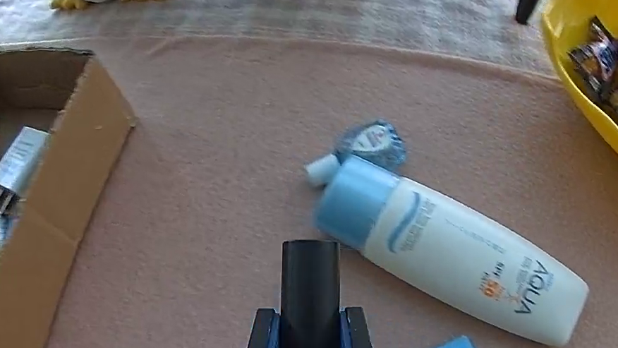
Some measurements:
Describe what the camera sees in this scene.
A white bottle with a light blue cap lies on a pinkish-tan cloth, next to a small blue wrapped item. An open cardboard box with things in it is on the left, and part of a yellow bowl holding wrapped items is at the upper right. A black cylinder sits between the gripper's fingers at the bottom.
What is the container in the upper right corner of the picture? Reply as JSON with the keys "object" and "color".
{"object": "bowl", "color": "yellow"}
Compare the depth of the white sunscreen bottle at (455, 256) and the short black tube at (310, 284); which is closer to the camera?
The short black tube is closer to the camera.
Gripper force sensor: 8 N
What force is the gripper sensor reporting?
It reads 8 N.
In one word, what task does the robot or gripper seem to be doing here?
Sorting
